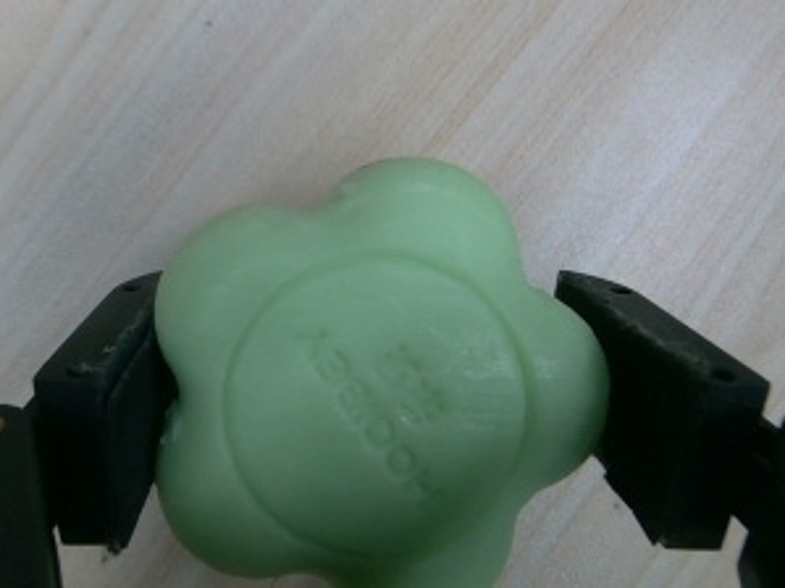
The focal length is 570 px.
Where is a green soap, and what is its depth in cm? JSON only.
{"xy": [392, 379], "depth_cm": 6.9}
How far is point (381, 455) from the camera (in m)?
0.070
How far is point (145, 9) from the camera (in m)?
0.119
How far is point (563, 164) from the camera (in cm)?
12.0
